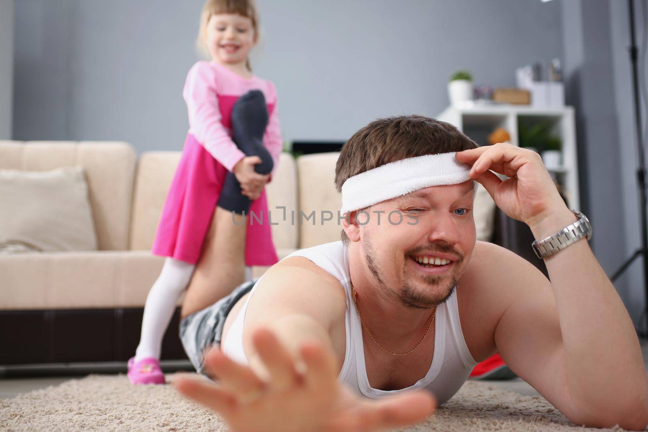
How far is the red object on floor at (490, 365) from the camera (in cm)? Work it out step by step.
Endpoints: (469, 376), (516, 376)
Actual span ~ 16.1 cm
Span in the image = 516 - 469 = 47 px
Focal length ~ 540 px
Distance from the camera = focal length * actual span / span in the image = 540 * 16.1 / 47 = 185.0 cm
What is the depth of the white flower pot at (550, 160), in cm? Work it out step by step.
Endpoints: (542, 159), (562, 159)
Actual span ~ 13.8 cm
Span in the image = 562 - 542 = 20 px
Distance from the camera = focal length * actual span / span in the image = 540 * 13.8 / 20 = 372.6 cm
